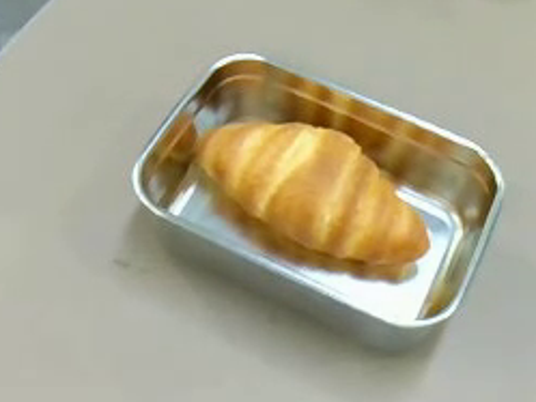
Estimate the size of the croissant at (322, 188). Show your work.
True span ≈ 14.1 cm
Opposite edges: (210, 132), (427, 241)
Apparent span = √((427 - 210)² + (241 - 132)²) = 243 px
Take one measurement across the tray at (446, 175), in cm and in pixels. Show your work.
True span ≈ 12.5 cm
Opposite edges: (268, 290), (366, 99)
Apparent span = √((366 - 268)² + (290 - 99)²) = 215 px
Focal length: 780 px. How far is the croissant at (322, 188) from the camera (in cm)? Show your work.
Distance = focal length · true span / apparent span = 780 · 14.1 / 243 = 45.3 cm
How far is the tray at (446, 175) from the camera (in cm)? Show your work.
Distance = focal length · true span / apparent span = 780 · 12.5 / 215 = 45.3 cm
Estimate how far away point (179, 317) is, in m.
0.425
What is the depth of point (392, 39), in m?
0.548
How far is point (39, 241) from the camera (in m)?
0.440
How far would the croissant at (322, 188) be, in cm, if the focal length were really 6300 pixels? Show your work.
Distance = focal length · true span / apparent span = 6300 · 14.1 / 243 = 365.6 cm
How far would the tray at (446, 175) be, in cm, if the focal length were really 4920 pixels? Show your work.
Distance = focal length · true span / apparent span = 4920 · 12.5 / 215 = 286.0 cm
